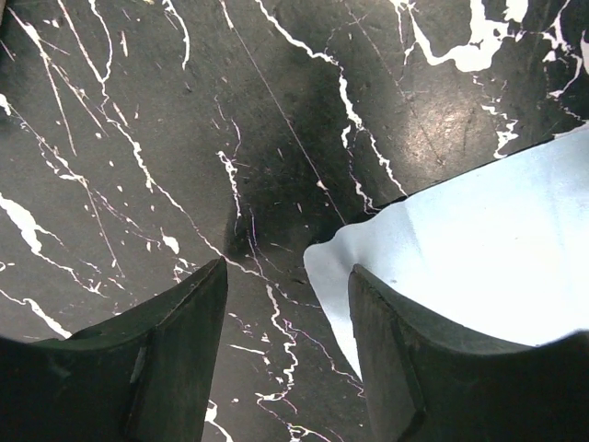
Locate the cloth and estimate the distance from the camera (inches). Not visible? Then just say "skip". (479, 267), 5.7 in
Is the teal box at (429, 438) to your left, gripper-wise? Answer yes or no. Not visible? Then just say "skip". skip
